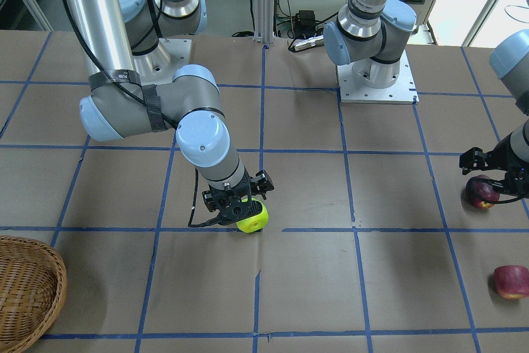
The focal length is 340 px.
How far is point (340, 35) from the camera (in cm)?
88.3
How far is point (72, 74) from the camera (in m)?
1.09
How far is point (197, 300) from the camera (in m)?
0.77
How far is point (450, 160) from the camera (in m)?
0.99
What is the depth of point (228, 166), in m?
0.57
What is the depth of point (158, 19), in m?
0.93
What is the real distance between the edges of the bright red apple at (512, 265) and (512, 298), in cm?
7.3
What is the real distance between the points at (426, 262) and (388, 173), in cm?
25.6
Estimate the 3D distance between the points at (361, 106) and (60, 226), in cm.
89.3
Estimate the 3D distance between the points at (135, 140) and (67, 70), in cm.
38.2
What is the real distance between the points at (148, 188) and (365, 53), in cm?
68.6
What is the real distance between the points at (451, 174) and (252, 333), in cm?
67.7
